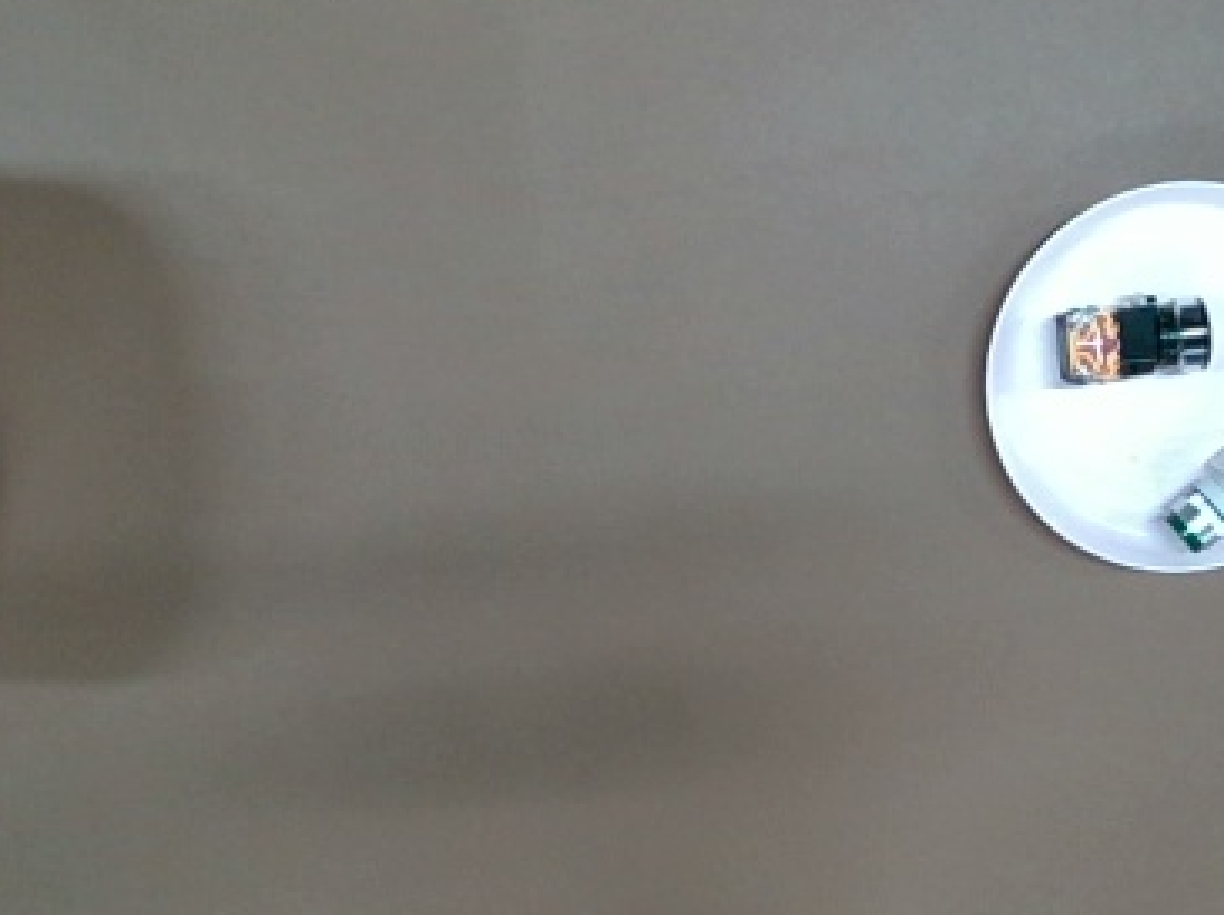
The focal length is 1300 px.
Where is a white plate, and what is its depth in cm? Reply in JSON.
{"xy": [1098, 454], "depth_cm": 63.2}
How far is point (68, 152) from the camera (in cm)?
63.6
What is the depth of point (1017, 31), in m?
0.607
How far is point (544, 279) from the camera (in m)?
0.636
